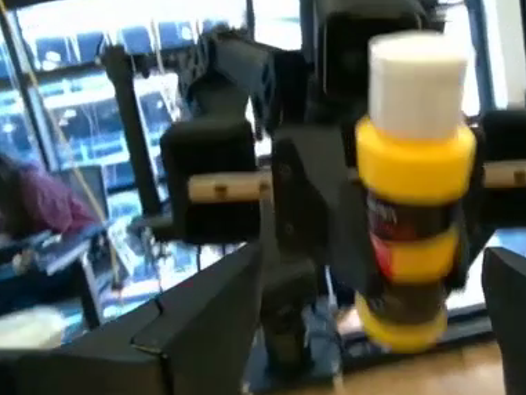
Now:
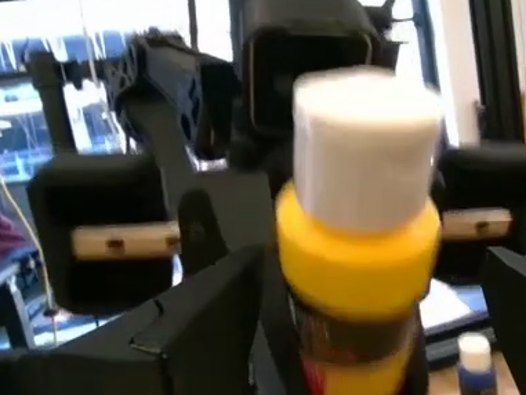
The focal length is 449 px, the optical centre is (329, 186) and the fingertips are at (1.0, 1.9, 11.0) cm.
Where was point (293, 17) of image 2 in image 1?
[356, 4]
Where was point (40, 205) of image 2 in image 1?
[168, 158]
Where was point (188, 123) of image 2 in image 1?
[260, 103]
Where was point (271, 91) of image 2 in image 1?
[339, 66]
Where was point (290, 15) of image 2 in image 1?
[354, 3]
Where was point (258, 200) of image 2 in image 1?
[333, 149]
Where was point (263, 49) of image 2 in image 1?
[332, 31]
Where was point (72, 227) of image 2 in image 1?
[188, 176]
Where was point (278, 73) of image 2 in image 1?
[345, 50]
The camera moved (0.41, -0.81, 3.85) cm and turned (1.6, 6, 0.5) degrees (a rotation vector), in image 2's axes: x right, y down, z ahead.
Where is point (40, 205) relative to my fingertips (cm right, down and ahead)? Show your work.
Match in image 1: (168, 158)
Lens distortion: small
Corrected for the turn = (168, 158) rotated by (-1.6, -6, -0.5) degrees = (113, 171)
Parallax in x = 113 - 40 = 73 px
Pixels from centre = 113 - 329 = -216 px
Depth = (focal length * move right - pixels from centre * move ahead) / parallax = (449 * 0.41 - (-216) * 3.85) / 73 = (184.09 - (-831.6)) / 73 = 1015.69 / 73 = 13.9 cm
Right of the camera = (x - centre x) * depth / focal length = (40 - 329) * 13.9 / 449 = -8.9 cm
Down from the camera = (y - centre y) * depth / focal length = (205 - 186) * 13.9 / 449 = 0.6 cm
Offset = (right, down, depth) - fingertips = (-8.9, 0.6, 13.9) - (1.0, 1.9, 11.0) = (-9.9, -1.3, 2.9) cm
Between the fingers? no
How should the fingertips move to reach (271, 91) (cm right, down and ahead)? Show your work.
Match in image 1: (339, 66)
Lens distortion: small
Corrected for the turn = (339, 66) rotated by (-1.6, -6, -0.5) degrees = (291, 79)
Parallax in x = 291 - 271 = 20 px
Pixels from centre = 291 - 329 = -38 px
Depth = (focal length * move right - pixels from centre * move ahead) / parallax = (449 * 0.41 - (-38) * 3.85) / 20 = (184.09 - (-146.3)) / 20 = 330.39 / 20 = 16.5 cm
Right of the camera = (x - centre x) * depth / focal length = (271 - 329) * 16.5 / 449 = -2.1 cm
Down from the camera = (y - centre y) * depth / focal length = (91 - 186) * 16.5 / 449 = -3.5 cm
Offset = (right, down, depth) - fingertips = (-2.1, -3.5, 16.5) - (1.0, 1.9, 11.0) = (-3.1, -5.4, 5.5) cm
Between the fingers? no
